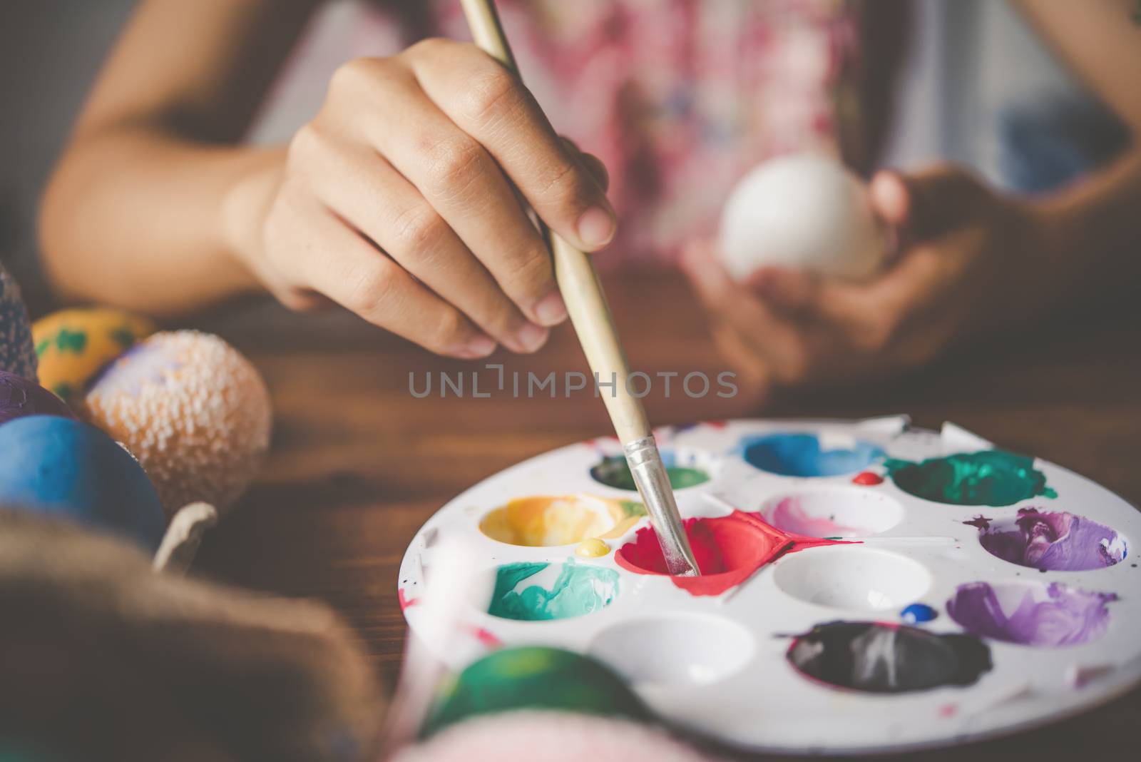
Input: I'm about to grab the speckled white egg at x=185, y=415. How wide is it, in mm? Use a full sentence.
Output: The speckled white egg at x=185, y=415 measures 50 mm across.
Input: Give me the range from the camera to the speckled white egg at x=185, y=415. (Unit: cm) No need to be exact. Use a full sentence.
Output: The distance between the lens and the speckled white egg at x=185, y=415 is 33 cm.
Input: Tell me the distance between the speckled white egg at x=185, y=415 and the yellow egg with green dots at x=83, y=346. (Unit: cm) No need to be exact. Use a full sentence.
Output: The speckled white egg at x=185, y=415 and the yellow egg with green dots at x=83, y=346 are 7 cm apart.
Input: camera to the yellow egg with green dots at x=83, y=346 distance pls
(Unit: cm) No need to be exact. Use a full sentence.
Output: The range from the camera to the yellow egg with green dots at x=83, y=346 is 37 cm.
